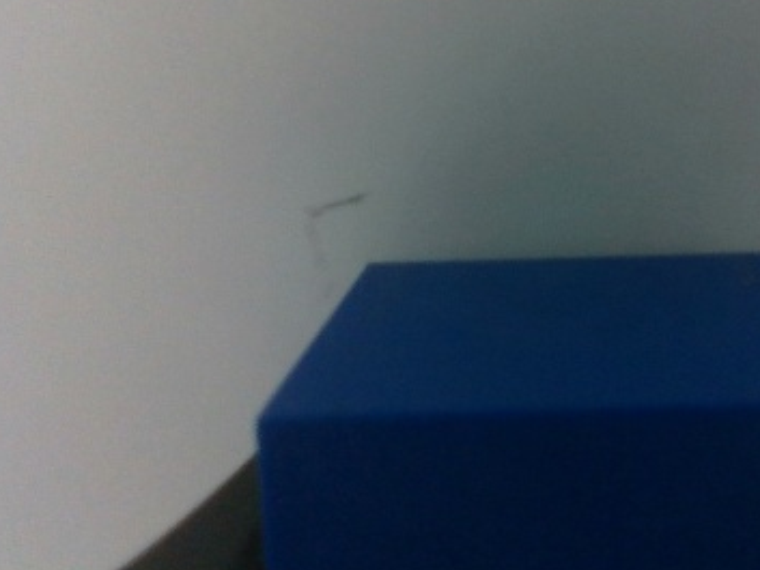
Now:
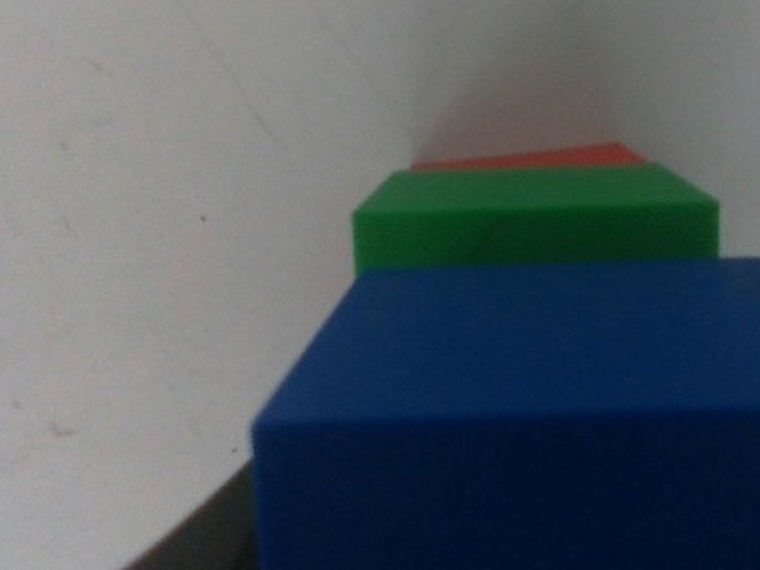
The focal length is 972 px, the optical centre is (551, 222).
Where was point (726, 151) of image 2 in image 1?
out of view
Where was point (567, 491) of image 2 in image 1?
moved
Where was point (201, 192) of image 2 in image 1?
out of view
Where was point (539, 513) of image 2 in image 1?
moved
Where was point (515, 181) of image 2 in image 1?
out of view
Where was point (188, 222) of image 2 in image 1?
out of view
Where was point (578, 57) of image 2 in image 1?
out of view
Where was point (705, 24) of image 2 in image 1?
out of view
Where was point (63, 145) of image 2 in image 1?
out of view
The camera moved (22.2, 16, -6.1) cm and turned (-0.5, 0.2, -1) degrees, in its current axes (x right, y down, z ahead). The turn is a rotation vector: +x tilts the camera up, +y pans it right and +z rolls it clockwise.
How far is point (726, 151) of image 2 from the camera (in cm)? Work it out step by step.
Match in image 1: out of view, so can't triangulate
Estimated depth ≈ 22.9 cm
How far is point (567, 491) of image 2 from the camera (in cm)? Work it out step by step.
Match in image 1: it moved, so can't triangulate
Estimated depth ≈ 8.5 cm
